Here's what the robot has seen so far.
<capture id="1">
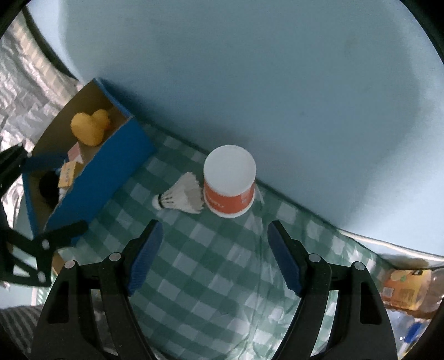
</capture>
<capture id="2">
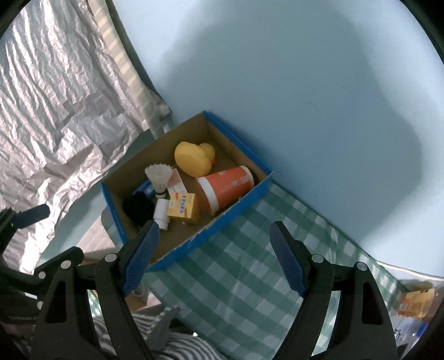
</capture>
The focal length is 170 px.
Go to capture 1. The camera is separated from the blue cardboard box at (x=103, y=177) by 25.0 cm.
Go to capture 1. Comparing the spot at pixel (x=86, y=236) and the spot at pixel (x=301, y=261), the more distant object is the spot at pixel (x=86, y=236).
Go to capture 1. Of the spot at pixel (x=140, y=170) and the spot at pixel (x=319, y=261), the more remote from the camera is the spot at pixel (x=140, y=170).
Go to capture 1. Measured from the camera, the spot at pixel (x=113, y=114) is 35.9 cm away.
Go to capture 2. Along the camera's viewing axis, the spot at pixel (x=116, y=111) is 46.2 cm out.
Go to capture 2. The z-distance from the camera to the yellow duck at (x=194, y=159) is 39.3 cm.
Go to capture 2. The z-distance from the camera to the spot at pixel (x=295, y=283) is 6.6 cm.
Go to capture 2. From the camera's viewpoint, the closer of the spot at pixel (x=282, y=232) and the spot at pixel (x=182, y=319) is the spot at pixel (x=282, y=232).
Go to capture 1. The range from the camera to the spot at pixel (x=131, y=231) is 28.7 cm.
